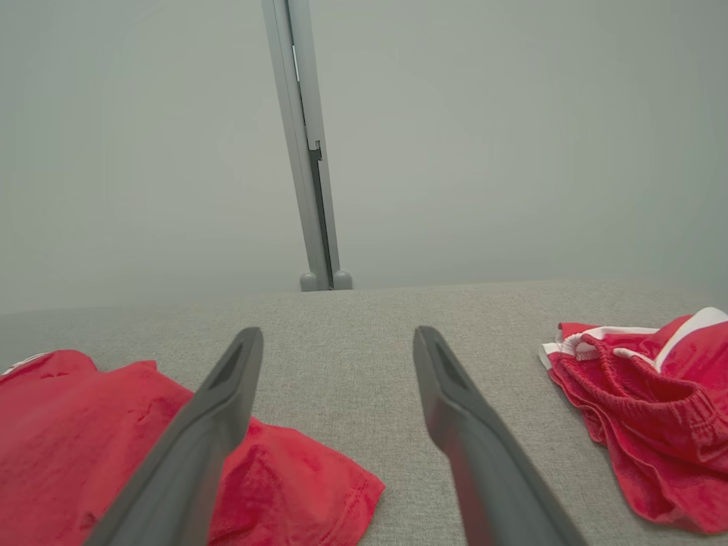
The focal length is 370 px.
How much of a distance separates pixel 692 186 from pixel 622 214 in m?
0.12

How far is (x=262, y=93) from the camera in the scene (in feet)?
2.20

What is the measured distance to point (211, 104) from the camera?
26.74 inches

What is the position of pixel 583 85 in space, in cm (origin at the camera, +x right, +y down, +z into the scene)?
(35.1, -30.1, 64.7)

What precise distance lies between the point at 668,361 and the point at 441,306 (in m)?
0.20

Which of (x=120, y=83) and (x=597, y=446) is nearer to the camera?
(x=597, y=446)

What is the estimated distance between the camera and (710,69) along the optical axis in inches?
24.63

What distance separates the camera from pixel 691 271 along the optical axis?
0.78 metres

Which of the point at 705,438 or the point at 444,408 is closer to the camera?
the point at 444,408

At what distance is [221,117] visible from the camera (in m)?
0.69

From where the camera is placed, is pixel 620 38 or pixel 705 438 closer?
pixel 705 438

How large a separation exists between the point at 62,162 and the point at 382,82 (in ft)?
2.17

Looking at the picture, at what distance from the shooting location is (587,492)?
0.22 metres

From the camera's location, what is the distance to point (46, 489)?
0.17 m

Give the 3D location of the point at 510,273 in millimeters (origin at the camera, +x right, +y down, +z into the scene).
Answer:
(299, 2, 799)

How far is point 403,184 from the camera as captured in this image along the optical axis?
72.9cm

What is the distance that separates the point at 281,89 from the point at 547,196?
0.52m

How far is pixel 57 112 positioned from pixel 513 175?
0.88 meters

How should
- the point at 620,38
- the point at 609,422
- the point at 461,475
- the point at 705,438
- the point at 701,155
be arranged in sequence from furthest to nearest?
the point at 701,155, the point at 620,38, the point at 609,422, the point at 705,438, the point at 461,475

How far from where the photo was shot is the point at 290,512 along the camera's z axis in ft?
0.61

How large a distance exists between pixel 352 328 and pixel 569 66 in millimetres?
567

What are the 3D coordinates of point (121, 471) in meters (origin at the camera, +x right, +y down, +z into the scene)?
(-0.123, 0.101, 0.171)

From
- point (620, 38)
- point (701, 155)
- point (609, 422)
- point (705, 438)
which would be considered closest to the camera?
point (705, 438)
